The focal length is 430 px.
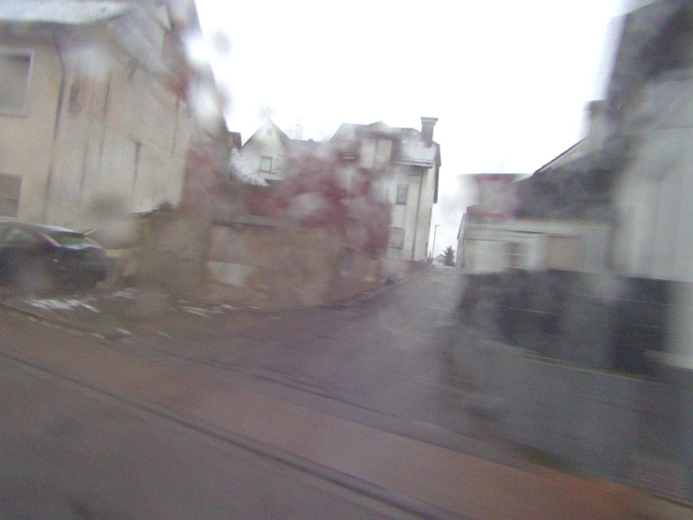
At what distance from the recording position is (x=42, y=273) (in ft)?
30.7

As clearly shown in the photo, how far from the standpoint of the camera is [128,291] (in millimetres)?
10906

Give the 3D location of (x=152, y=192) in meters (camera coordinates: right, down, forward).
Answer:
(-7.20, -2.40, 15.91)

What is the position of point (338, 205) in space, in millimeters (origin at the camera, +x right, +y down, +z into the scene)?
(-216, -1408, 11493)

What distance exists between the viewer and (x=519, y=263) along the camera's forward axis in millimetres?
9524

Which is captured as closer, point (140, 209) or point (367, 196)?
point (367, 196)

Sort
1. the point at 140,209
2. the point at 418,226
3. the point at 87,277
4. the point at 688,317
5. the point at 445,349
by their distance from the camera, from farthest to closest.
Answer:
the point at 418,226 → the point at 140,209 → the point at 87,277 → the point at 445,349 → the point at 688,317

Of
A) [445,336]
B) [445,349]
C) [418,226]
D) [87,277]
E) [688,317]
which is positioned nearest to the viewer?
[688,317]

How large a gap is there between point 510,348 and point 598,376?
1370 mm

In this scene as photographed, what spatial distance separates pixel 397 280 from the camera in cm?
2064

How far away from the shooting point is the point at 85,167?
13.0 m

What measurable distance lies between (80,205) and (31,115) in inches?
105

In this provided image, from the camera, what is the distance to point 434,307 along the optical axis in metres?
13.0

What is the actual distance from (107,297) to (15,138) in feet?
20.0

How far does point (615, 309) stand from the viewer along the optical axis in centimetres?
381

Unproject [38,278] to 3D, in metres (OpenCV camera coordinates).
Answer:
(-6.70, 0.39, 9.29)

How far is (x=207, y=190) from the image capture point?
11239 mm

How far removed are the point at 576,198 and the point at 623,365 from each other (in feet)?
20.7

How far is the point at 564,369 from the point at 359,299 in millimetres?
9643

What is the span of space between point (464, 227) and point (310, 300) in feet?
18.8

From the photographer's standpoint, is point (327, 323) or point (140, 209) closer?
point (327, 323)

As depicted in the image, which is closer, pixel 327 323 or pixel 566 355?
pixel 566 355

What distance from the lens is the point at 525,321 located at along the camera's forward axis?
4.42 meters
